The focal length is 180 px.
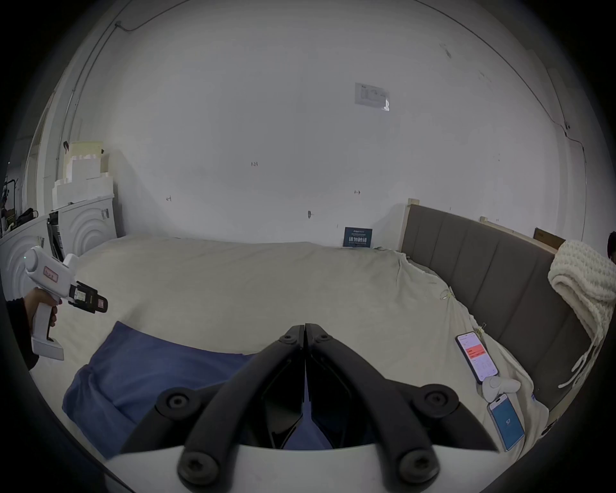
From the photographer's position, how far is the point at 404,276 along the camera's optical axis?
683 mm

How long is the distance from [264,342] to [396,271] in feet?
2.027

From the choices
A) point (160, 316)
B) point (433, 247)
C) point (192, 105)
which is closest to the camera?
point (160, 316)

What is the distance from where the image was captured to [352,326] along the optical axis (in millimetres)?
436

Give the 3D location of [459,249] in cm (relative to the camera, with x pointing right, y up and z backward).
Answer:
(56.7, -1.0, -52.8)

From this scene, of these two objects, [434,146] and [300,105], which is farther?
[434,146]

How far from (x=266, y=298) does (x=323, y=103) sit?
106.7 cm

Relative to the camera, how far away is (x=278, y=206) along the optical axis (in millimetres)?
1043

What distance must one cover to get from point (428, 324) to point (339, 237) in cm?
75.9

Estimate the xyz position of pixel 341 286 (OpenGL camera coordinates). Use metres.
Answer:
(0.118, -0.139, -0.623)

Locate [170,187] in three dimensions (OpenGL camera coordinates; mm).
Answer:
(-947, 404, -974)

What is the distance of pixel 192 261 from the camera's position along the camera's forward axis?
0.710 metres

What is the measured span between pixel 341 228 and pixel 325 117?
674mm

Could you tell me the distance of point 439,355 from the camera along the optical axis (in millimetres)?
314

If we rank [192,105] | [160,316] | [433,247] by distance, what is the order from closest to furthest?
[160,316]
[433,247]
[192,105]

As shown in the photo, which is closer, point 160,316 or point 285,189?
point 160,316

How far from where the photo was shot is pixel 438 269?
641 millimetres

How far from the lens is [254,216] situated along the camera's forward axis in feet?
3.464

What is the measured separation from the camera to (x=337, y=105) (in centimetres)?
85.2

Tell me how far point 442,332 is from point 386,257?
0.541m

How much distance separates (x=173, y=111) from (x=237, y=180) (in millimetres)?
774

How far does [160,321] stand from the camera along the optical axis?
0.355 metres

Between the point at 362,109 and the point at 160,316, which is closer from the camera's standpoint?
the point at 160,316
